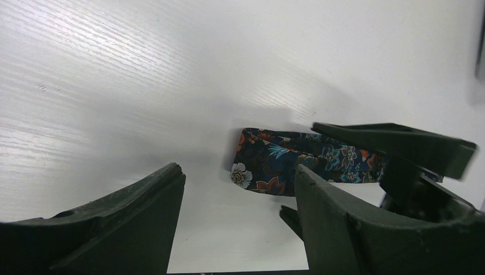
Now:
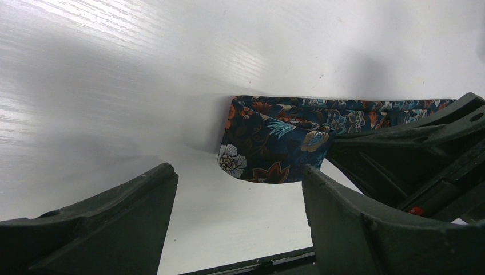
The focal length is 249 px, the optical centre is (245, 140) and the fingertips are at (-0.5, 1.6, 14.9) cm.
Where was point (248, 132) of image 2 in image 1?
[254, 153]
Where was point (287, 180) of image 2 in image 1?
[284, 194]
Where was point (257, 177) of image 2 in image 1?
[259, 188]
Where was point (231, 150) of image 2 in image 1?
[241, 167]
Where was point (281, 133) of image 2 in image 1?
[278, 155]
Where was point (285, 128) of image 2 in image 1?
[281, 151]
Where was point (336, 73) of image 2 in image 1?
[327, 111]
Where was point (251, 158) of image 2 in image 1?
[256, 173]
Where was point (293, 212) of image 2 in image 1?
[291, 231]
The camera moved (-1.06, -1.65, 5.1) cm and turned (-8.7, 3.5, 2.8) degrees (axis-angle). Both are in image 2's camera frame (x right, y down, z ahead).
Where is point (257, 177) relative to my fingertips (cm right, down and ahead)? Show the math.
Same point in image 1: (259, 188)
Lens distortion: small
Corrected for the turn = (259, 188) rotated by (8.7, -3.5, -2.8) degrees = (245, 149)
Shift in y = 149 − 177 = -28 px
Pixels from centre = 149 − 140 = 9 px
Depth = (focal length × move down − pixels from centre × move ahead) ÷ shift = (249 × (-1.65) − 9 × 5.1) ÷ (-28) = (-410.85 − 45.9) ÷ (-28) = -456.75 ÷ (-28) = 16.3 cm
Right of the camera = (x − centre x) × depth ÷ focal length = (257 − 245) × 16.3 ÷ 249 = 0.8 cm
Down from the camera = (y − centre y) × depth ÷ focal length = (177 − 140) × 16.3 ÷ 249 = 2.4 cm
From the fingertips = (right, down, depth) − fingertips = (0.8, 2.4, 16.3) − (-0.5, 1.6, 14.9) = (1.3, 0.8, 1.4) cm
Between the fingers? maybe
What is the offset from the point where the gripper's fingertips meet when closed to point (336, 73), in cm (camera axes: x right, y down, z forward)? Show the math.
Same point in image 1: (327, 111)
Lens distortion: small
Corrected for the turn = (327, 111) rotated by (8.7, -3.5, -2.8) degrees = (310, 69)
Shift in x = 310 − 336 = -26 px
Pixels from centre = 310 − 245 = 65 px
Depth = (focal length × move right − pixels from centre × move ahead) ÷ shift = (249 × (-1.06) − 65 × 5.1) ÷ (-26) = (-263.94 − 331.5) ÷ (-26) = -595.44 ÷ (-26) = 22.9 cm
Right of the camera = (x − centre x) × depth ÷ focal length = (336 − 245) × 22.9 ÷ 249 = 8.4 cm
Down from the camera = (y − centre y) × depth ÷ focal length = (73 − 140) × 22.9 ÷ 249 = -6.2 cm
From the fingertips = (right, down, depth) − fingertips = (8.4, -6.2, 22.9) − (-0.5, 1.6, 14.9) = (8.9, -7.8, 8.0) cm
Between the fingers? no
